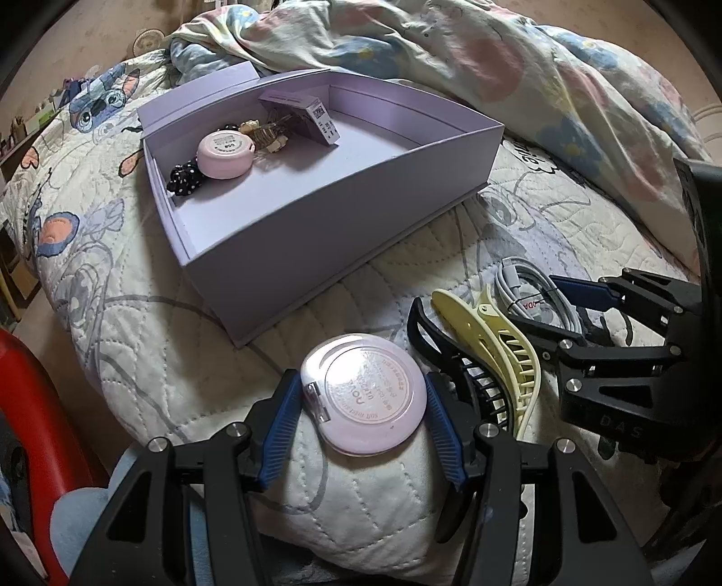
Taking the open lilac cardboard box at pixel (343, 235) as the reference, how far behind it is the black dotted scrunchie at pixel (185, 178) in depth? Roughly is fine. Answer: Approximately 0.05 m
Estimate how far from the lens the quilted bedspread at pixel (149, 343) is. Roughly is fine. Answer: Approximately 0.11 m
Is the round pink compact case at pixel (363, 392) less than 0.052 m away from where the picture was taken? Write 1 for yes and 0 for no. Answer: 0
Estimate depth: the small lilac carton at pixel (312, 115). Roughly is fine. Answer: Approximately 0.18 m
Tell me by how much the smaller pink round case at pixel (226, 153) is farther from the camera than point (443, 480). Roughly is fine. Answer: Approximately 0.08 m
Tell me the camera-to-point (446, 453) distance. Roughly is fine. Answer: Approximately 0.08 m
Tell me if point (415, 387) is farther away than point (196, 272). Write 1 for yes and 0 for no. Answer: 1
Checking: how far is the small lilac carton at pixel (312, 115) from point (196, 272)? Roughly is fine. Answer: Approximately 0.17 m
